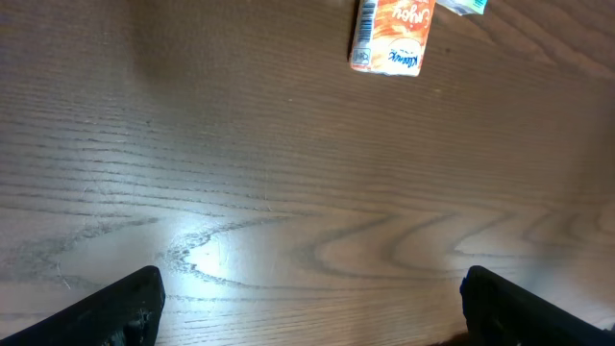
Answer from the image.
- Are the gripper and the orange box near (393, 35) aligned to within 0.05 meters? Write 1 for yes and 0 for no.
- 0
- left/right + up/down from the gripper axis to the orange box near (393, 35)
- 0.061 meters right / 0.063 meters up
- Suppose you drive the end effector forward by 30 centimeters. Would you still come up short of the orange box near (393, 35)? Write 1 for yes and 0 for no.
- 0
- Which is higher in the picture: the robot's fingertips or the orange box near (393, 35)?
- the orange box near (393, 35)
